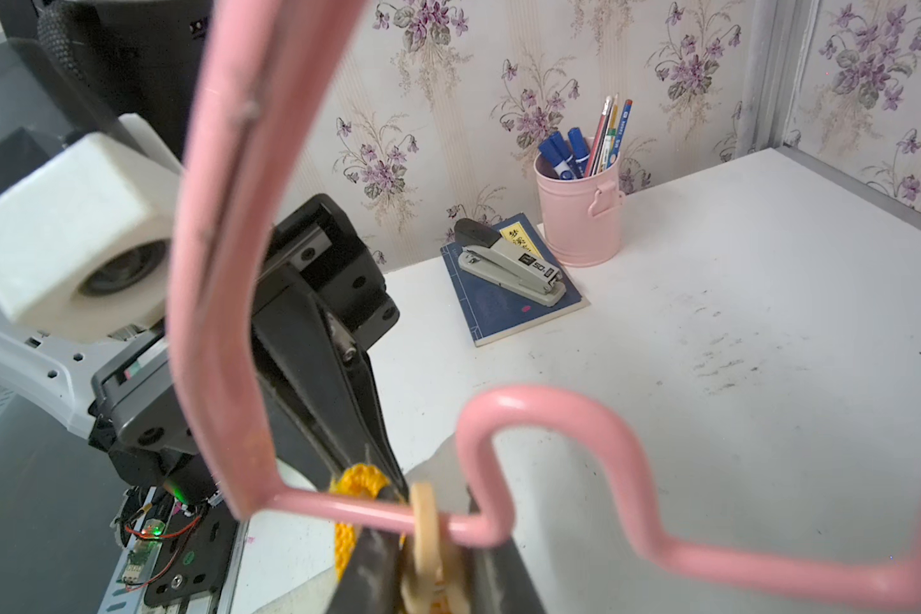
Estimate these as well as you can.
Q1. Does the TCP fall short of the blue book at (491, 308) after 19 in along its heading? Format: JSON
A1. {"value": false}

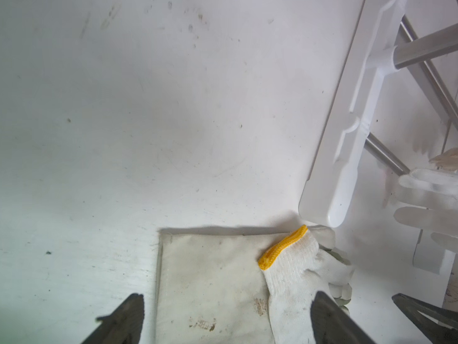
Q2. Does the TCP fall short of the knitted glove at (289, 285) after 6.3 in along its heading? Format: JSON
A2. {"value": false}

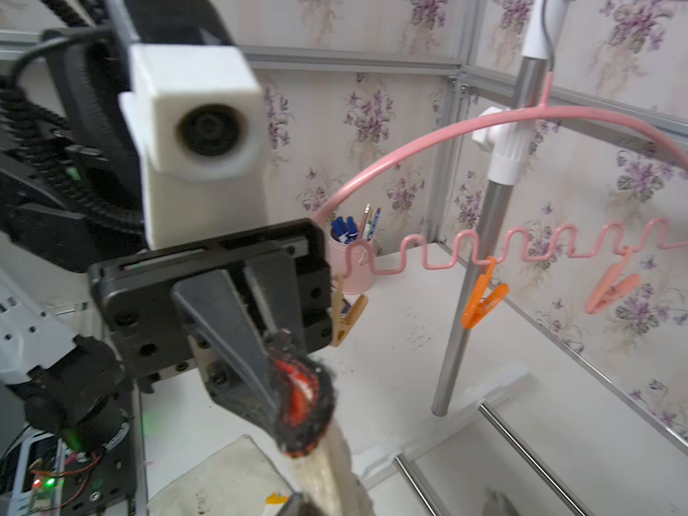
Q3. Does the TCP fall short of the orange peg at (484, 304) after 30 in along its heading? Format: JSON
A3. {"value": false}

